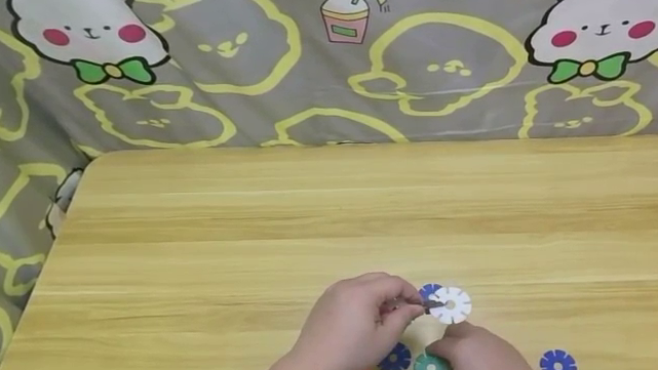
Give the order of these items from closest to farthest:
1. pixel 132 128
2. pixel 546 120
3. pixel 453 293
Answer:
pixel 453 293 < pixel 546 120 < pixel 132 128

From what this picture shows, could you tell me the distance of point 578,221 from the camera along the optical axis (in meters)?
0.621

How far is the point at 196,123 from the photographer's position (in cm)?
74.9

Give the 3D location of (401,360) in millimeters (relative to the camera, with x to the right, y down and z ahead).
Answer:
(86, 232, 550)

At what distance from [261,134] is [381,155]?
0.184 metres

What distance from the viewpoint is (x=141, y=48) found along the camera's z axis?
630 millimetres

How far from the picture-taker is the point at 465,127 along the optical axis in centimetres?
71.0

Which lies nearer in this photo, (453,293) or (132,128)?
(453,293)

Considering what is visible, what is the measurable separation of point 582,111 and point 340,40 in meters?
0.369

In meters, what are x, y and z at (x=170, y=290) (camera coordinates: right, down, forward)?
(-0.201, 0.153, 0.653)

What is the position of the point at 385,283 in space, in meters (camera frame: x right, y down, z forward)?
(0.051, 0.099, 0.427)

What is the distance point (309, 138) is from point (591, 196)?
1.424 ft

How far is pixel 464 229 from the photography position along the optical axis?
0.643 meters

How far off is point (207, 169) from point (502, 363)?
53.4 centimetres

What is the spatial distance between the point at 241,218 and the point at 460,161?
0.338m

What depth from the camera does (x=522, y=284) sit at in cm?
57.3

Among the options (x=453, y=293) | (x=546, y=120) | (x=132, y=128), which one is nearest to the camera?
(x=453, y=293)

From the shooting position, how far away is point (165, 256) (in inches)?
26.96

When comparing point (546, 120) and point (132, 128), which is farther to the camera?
point (132, 128)

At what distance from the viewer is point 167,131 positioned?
773 millimetres

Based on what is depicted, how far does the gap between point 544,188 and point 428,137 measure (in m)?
0.197

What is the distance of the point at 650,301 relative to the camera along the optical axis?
52.9cm
